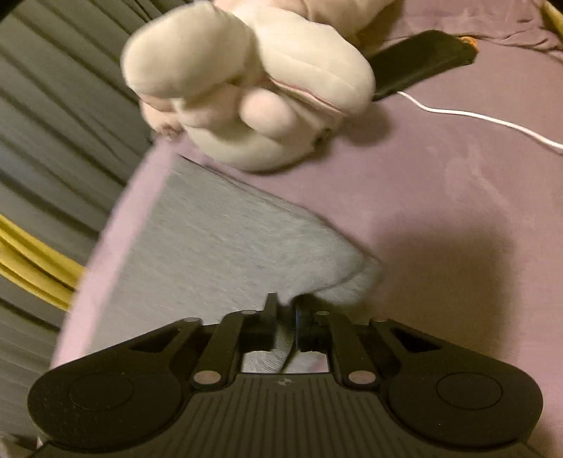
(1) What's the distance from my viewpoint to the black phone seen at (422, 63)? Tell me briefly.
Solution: Roughly 0.248 m.
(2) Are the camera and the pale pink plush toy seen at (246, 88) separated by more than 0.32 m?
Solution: Nope.
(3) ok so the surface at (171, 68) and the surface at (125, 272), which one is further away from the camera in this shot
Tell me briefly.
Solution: My answer is the surface at (125, 272).
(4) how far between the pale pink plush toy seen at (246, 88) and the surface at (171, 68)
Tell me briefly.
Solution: Around 0.069 m.
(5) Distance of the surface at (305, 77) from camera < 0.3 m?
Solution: Yep.
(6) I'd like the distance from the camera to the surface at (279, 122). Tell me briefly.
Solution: Roughly 0.178 m.
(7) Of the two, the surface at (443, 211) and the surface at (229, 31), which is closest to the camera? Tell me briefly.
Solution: The surface at (229, 31), it seems.
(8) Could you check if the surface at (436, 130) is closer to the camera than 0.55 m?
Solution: Yep.
